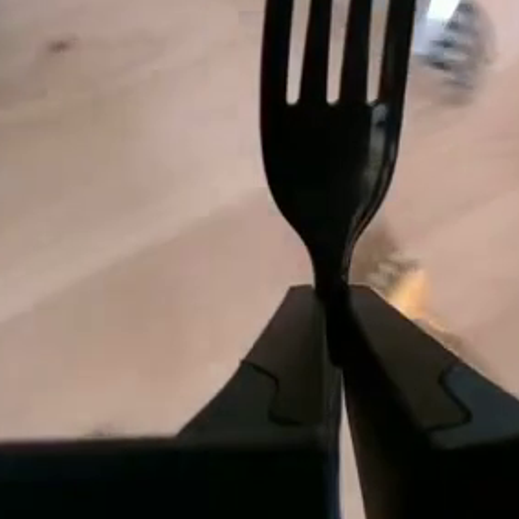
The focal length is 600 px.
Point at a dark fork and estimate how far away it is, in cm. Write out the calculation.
Location: (327, 140)
Edge pixels: (261, 115), (400, 128)
Span in pixels = sqrt((400 - 261)^2 + (128 - 115)^2) = 140 px
Physical span: about 2.2 cm
Distance = focal length * physical span / span in pixels = 600 * 2.2 / 140 = 9.4 cm
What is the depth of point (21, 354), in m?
0.181
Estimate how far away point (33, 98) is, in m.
0.170
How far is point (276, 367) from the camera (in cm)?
7.3
